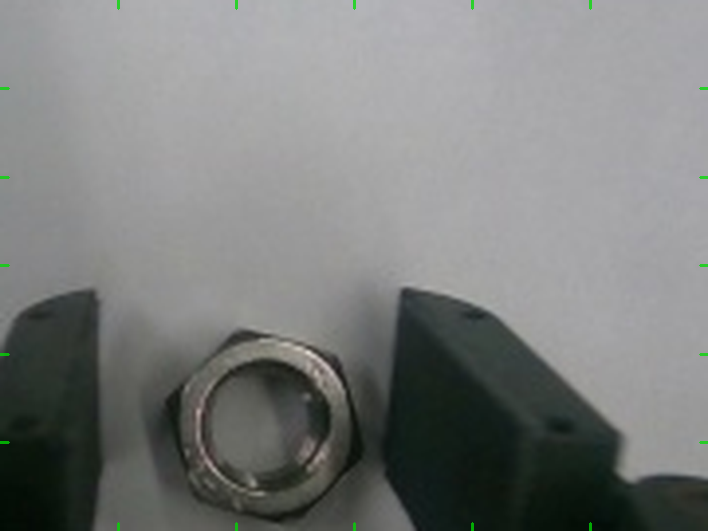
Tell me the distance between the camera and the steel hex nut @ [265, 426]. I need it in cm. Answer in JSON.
{"value_cm": 11}
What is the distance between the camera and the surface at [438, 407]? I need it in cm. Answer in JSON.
{"value_cm": 8}
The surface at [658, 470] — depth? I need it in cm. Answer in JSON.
{"value_cm": 12}
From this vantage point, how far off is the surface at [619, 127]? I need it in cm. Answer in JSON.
{"value_cm": 12}
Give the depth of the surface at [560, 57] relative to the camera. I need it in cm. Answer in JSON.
{"value_cm": 12}
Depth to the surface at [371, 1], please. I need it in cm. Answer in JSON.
{"value_cm": 12}
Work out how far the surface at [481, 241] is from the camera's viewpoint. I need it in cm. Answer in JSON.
{"value_cm": 12}
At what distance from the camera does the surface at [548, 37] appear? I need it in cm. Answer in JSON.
{"value_cm": 12}
